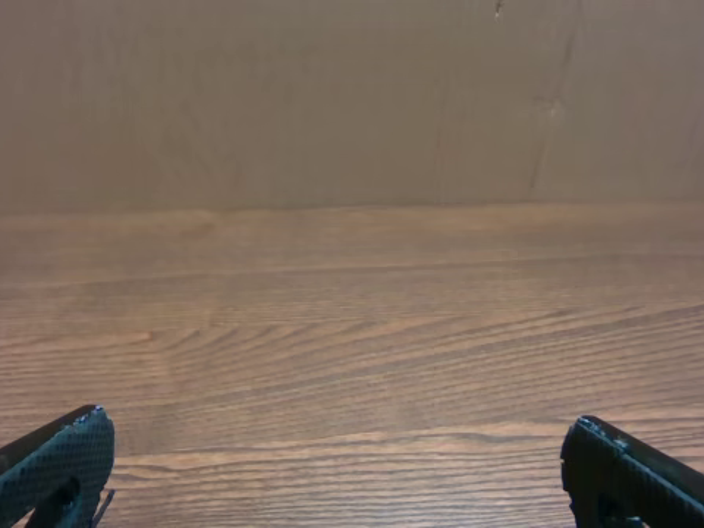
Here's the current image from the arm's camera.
Could you estimate how far the spot at (612, 210) is from the camera?

approximately 65.3 cm

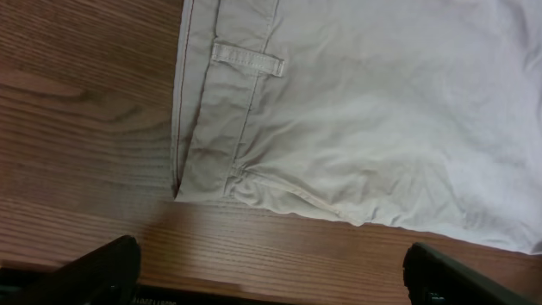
Could you estimate how far the spot at (54, 261) is from the camera?

approximately 28.3 cm

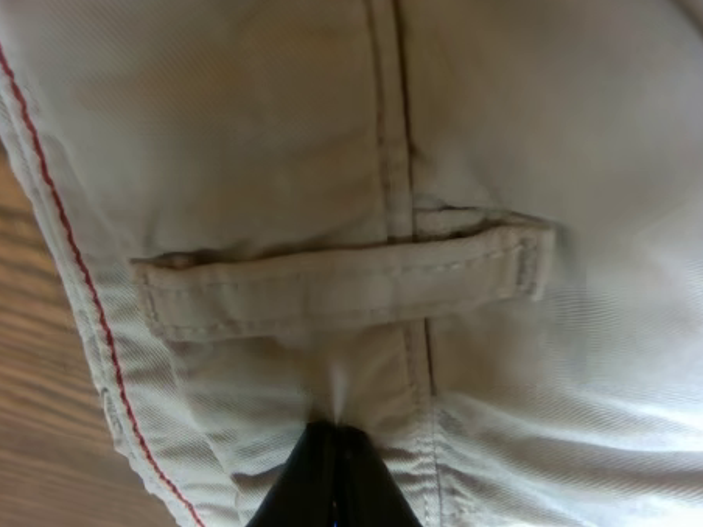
Could you estimate how far the spot at (543, 403) is from the camera?

approximately 8.9 cm

